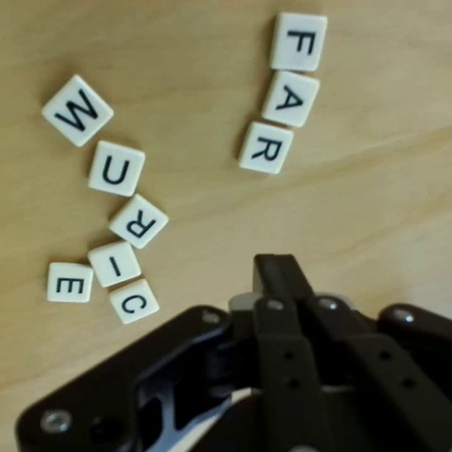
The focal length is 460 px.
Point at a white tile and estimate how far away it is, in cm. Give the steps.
Position in the image: (75, 112)
Opposite edges: (57, 92), (97, 131)
Span in pixels = sqrt((97 - 57)**2 + (131 - 92)**2) = 56 px
Physical span ~ 1.9 cm
Depth = focal length * physical span / span in pixels = 460 * 1.9 / 56 = 15.6 cm
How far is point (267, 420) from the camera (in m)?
0.077
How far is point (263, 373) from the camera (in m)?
0.092
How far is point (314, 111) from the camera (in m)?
0.188
